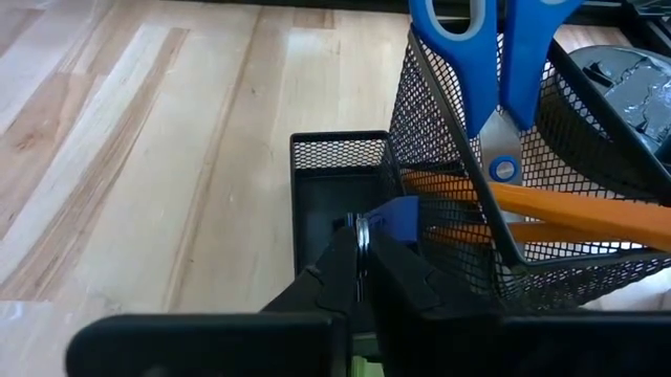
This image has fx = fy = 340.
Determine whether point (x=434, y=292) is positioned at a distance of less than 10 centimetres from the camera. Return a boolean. true
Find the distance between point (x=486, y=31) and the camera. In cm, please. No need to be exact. Approximately 12 centimetres.
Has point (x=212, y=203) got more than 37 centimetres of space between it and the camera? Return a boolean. false
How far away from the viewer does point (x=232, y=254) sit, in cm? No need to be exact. Somewhere near 18 centimetres.
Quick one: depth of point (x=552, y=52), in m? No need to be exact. 0.13 metres from the camera.
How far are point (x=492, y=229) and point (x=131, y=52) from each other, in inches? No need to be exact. I'd say 12 inches.
